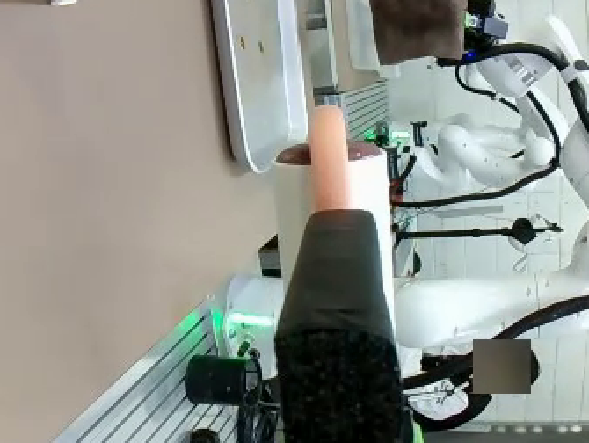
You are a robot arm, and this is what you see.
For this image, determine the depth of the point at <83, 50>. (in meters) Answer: 0.520 m.
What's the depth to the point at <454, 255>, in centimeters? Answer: 373.4 cm.
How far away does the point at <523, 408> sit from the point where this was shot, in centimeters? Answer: 410.3 cm.
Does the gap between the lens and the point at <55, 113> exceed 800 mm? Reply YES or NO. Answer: NO.
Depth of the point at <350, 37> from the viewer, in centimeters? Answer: 220.7 cm.
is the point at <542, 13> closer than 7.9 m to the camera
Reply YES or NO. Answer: YES.
